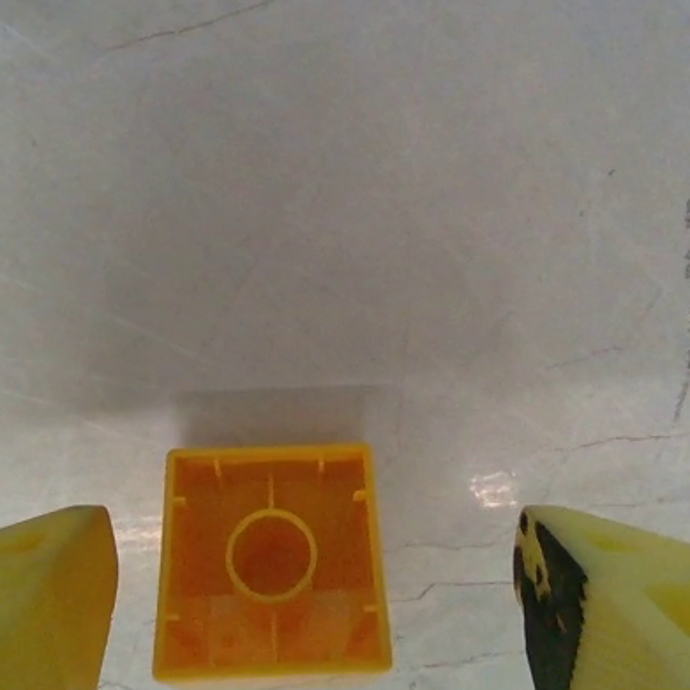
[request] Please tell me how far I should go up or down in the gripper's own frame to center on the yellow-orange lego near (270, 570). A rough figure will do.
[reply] Down by 1 cm
